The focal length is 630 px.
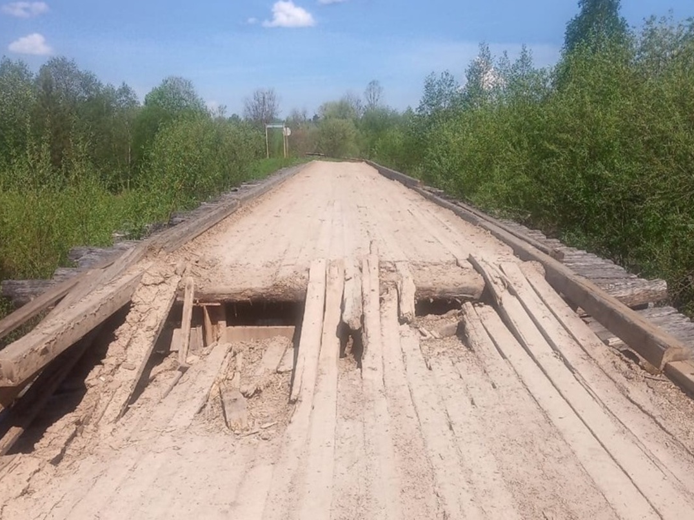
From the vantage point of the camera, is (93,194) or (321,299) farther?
(93,194)

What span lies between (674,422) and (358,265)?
11.3 ft

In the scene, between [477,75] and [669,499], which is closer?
[669,499]

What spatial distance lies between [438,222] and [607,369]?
6.35 metres

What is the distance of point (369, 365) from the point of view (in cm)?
474

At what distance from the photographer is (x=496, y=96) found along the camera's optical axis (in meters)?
20.0

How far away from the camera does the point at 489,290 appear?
6150 mm

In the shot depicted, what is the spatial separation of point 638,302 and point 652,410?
6.66ft

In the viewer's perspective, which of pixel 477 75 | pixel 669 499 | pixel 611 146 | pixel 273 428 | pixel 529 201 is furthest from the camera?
pixel 477 75

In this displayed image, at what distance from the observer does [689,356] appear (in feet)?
14.3

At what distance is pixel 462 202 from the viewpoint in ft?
44.3

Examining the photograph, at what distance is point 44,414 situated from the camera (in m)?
5.36

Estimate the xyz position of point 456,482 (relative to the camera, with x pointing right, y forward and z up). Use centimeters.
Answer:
(58, 330, -118)

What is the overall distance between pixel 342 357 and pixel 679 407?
2428mm

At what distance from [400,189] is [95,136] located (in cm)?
1063

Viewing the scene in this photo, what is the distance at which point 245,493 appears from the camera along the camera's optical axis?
128 inches

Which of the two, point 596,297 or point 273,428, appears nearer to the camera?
point 273,428

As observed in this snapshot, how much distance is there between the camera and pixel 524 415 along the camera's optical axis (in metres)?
4.00

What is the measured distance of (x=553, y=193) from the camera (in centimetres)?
1195

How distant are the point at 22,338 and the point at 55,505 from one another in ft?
4.37

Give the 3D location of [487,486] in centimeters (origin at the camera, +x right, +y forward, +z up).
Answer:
(73, 327, -118)

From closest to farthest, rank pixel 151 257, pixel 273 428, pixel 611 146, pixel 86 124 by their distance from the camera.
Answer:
pixel 273 428
pixel 151 257
pixel 611 146
pixel 86 124

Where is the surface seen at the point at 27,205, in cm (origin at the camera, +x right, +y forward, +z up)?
(-498, 976, 85)
